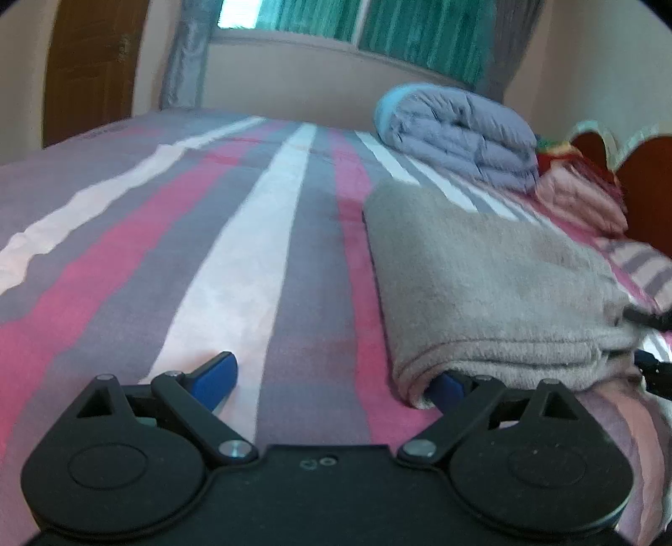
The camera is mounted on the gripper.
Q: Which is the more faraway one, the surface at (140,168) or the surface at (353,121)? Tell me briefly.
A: The surface at (353,121), I'd say.
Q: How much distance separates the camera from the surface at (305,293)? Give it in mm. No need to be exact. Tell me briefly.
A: 185 mm from the camera.
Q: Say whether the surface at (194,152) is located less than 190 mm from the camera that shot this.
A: no
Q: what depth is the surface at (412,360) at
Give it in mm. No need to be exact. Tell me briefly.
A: 132 mm or so.
